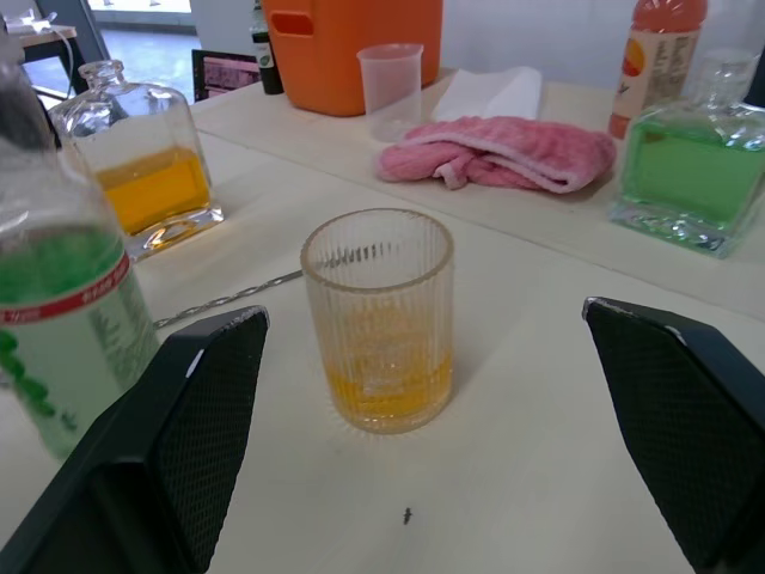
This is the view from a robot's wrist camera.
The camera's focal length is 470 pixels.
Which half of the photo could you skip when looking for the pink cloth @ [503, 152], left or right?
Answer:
left
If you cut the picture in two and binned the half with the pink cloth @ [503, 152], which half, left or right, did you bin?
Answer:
right
